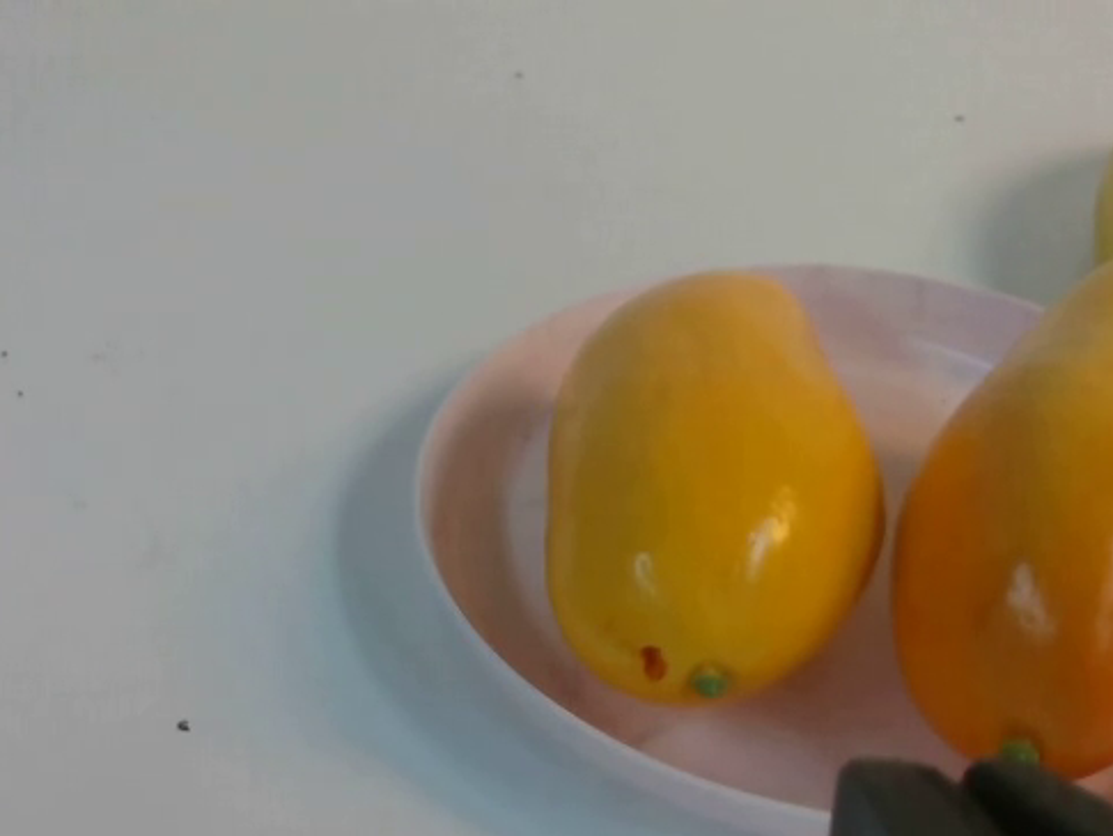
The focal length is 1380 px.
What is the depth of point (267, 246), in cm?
43.4
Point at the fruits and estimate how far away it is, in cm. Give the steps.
Position in the image: (712, 485)
Edges: (547, 489), (882, 489)
Apparent size = 882 - 547 = 335 px
Actual size ~ 6.2 cm
Distance = focal length * actual size / apparent size = 1380 * 6.2 / 335 = 25.5 cm
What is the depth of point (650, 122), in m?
0.487
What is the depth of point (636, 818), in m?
0.265
